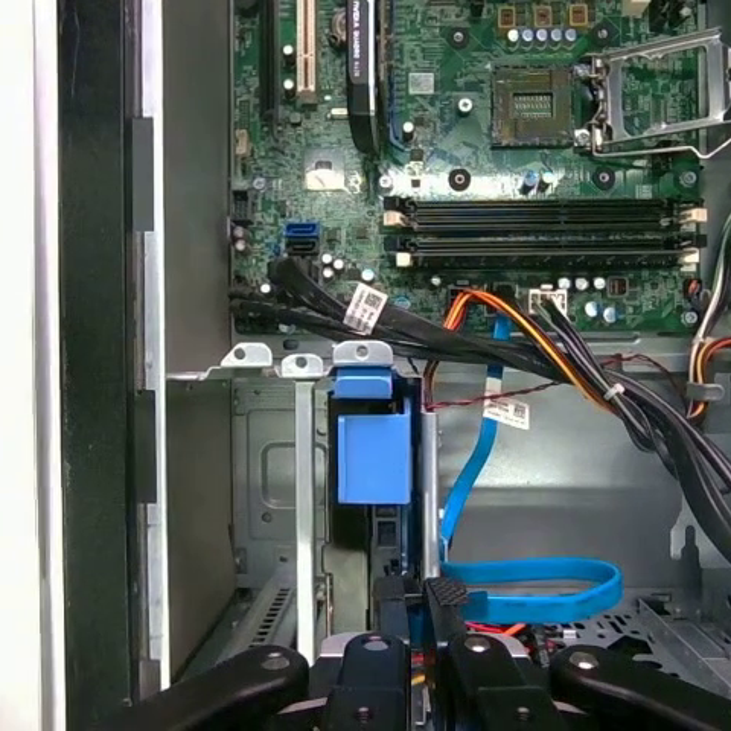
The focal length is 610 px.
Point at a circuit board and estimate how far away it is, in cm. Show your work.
Location: (457, 67)
Endpoints: (235, 157), (700, 168)
Size in pixels = sqrt((700 - 235)**2 + (168 - 157)**2) = 465 px
Actual size ~ 24.4 cm
Depth = focal length * actual size / size in pixels = 610 * 24.4 / 465 = 32.0 cm
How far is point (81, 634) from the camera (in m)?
0.164
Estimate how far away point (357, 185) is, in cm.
31.9
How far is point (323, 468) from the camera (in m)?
0.185
